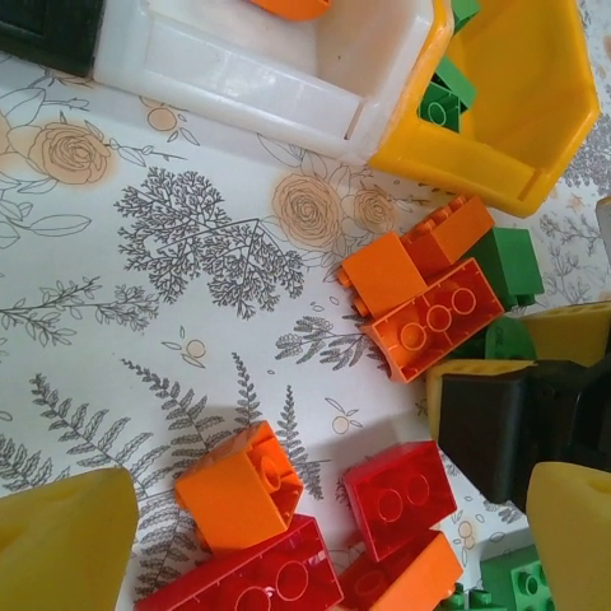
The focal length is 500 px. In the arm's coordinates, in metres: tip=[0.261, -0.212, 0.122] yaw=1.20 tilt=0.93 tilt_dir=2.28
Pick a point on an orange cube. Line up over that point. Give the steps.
Orange cube: at (239, 486)
Where the gripper would land: (185, 484)
Gap right in the picture: about 0.014 m
Gap up in the picture: about -0.001 m
Picture right, in the arm's axes = (cos(yaw), sin(yaw)) = (cos(1.20), sin(1.20)) = (0.362, 0.932)
Picture up, in the arm's axes = (-sin(yaw), cos(yaw)) = (-0.932, 0.362)
Move = gap right * picture right + gap up * picture up = 0.014 * (0.362, 0.932) + (-0.001) * (-0.932, 0.362) = (0.006, 0.013) m
Target = tip + move = (0.261, -0.212) + (0.006, 0.013) = (0.267, -0.199) m
Distance to move = sqrt(0.006^2 + 0.013^2) = 0.014 m
Lined up before the move (within 0.02 m)? 0.014 < 0.02, so yes
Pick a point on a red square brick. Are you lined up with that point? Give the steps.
Red square brick: at (399, 497)
Where the gripper would land: (185, 484)
Gap right in the picture: about 0.086 m
Gap up in the picture: about -0.005 m
Picture right, in the arm's axes = (cos(yaw), sin(yaw)) = (cos(1.20), sin(1.20)) = (0.362, 0.932)
Picture up, in the arm's axes = (-sin(yaw), cos(yaw)) = (-0.932, 0.362)
Move = gap right * picture right + gap up * picture up = 0.086 * (0.362, 0.932) + (-0.005) * (-0.932, 0.362) = (0.036, 0.078) m
Target = tip + move = (0.261, -0.212) + (0.036, 0.078) = (0.297, -0.134) m
Distance to move = sqrt(0.036^2 + 0.078^2) = 0.086 m
Lined up (within 0.02 m)? 0.086 >= 0.02, so no
